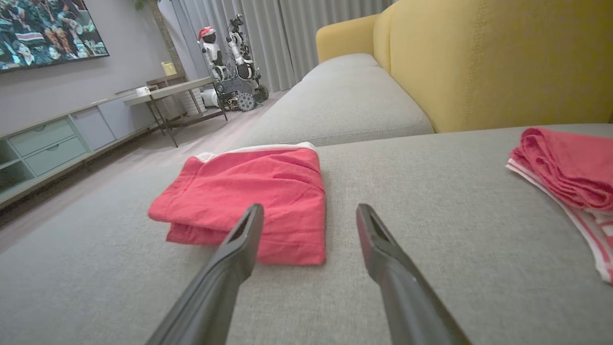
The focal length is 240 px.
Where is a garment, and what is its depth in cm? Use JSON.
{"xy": [254, 191], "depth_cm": 23.9}
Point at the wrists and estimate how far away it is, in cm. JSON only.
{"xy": [220, 297], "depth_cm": 6.7}
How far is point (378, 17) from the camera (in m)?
2.046
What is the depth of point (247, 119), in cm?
239.6
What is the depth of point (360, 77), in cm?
104.6
